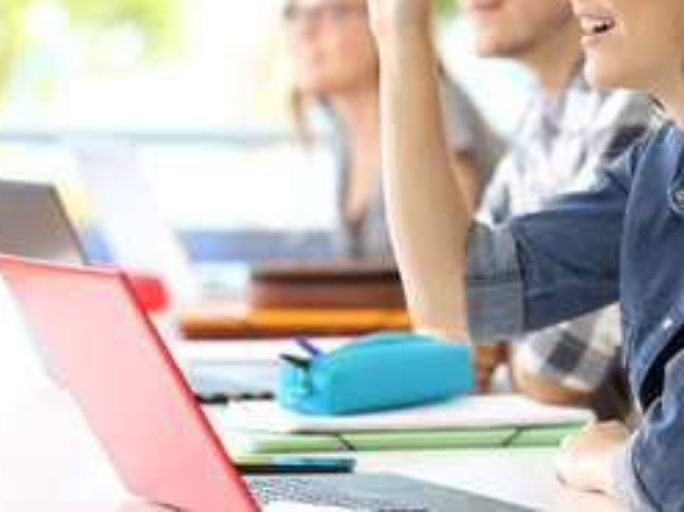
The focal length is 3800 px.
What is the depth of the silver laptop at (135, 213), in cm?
436.8
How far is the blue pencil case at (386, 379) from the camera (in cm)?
347.4
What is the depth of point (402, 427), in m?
3.432
